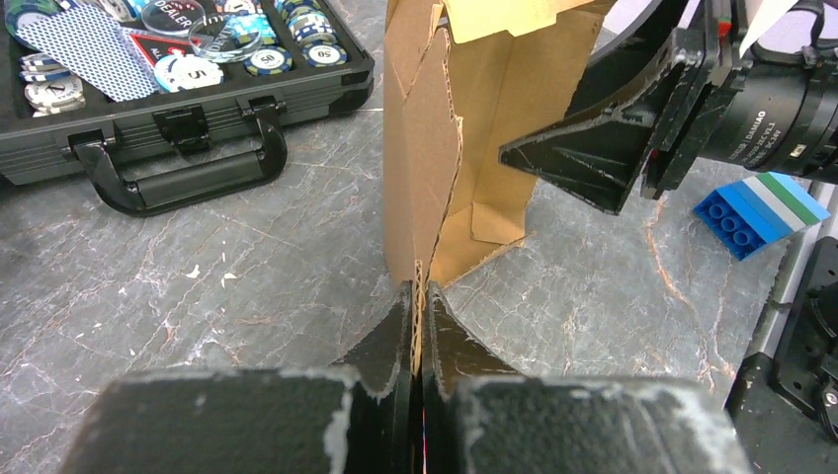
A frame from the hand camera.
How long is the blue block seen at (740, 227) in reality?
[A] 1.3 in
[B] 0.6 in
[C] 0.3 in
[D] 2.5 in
D

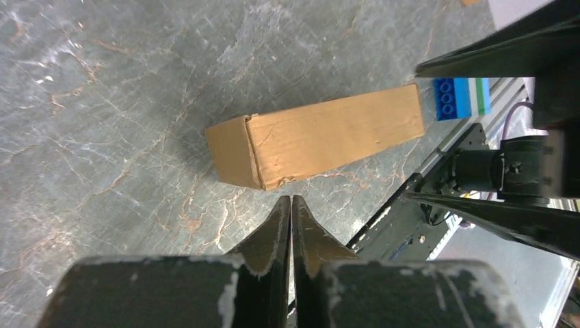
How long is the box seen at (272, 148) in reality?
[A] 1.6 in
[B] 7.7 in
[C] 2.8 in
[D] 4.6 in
B

